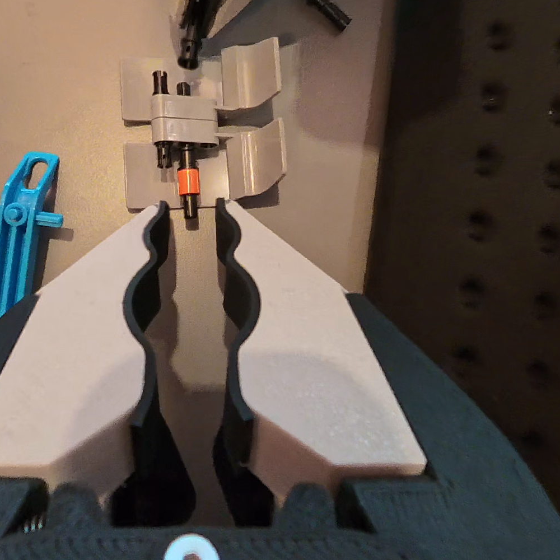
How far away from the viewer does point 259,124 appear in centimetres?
16.4

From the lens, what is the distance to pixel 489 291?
0.515ft

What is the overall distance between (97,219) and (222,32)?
0.084 metres

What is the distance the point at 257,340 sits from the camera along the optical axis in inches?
3.33

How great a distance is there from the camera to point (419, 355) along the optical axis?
0.087 metres

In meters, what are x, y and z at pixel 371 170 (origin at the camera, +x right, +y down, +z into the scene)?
(0.031, -0.041, 0.173)

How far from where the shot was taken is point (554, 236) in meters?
0.163

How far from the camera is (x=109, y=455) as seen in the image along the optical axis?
6.6 centimetres

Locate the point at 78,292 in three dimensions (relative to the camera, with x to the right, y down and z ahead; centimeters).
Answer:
(-4.3, 0.2, 8.9)

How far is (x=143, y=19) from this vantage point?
6.12 inches

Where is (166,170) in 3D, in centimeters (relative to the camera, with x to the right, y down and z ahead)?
(-4.1, -4.0, 15.3)

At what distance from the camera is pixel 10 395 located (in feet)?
0.219

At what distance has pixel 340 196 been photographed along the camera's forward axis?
170mm
